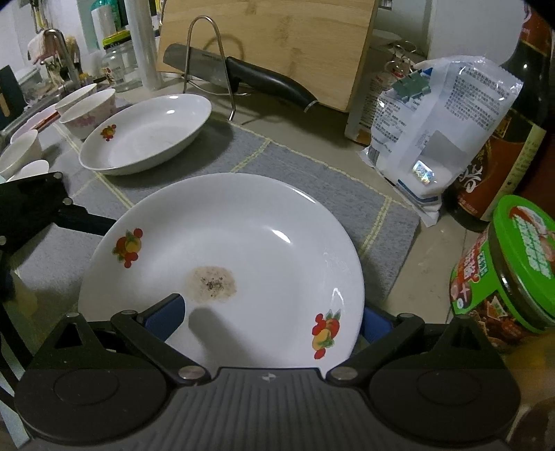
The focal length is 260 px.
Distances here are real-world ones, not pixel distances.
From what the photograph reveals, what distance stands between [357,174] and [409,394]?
0.755 feet

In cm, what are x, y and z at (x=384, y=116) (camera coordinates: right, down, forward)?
(10.9, -11.4, 20.6)

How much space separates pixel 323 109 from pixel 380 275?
0.264 meters

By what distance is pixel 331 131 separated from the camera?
11.55 inches

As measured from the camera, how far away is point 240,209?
19.3cm

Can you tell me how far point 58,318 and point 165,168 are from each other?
18.8 centimetres

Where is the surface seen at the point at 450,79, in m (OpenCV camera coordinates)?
(0.142, -0.122, 0.134)

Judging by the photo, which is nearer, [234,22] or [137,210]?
[137,210]

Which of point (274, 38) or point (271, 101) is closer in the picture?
point (274, 38)

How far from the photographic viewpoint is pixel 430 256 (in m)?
0.182

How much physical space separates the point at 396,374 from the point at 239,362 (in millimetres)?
111

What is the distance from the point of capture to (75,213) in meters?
0.149

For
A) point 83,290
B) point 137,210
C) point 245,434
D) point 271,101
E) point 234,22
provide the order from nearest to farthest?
1. point 245,434
2. point 83,290
3. point 137,210
4. point 234,22
5. point 271,101

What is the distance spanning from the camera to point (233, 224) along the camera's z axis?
19.4 centimetres

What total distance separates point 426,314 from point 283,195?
0.135m

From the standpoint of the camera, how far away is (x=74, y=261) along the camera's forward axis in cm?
19.0

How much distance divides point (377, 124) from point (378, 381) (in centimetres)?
23.3

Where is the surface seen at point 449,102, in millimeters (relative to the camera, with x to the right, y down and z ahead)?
(142, -106, 146)

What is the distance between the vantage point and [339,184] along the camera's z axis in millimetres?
231

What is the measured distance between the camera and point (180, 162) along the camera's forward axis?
26.2cm

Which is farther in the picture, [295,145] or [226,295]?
[295,145]

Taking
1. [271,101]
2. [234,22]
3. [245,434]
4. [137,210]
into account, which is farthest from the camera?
[271,101]

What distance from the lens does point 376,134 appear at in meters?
0.220
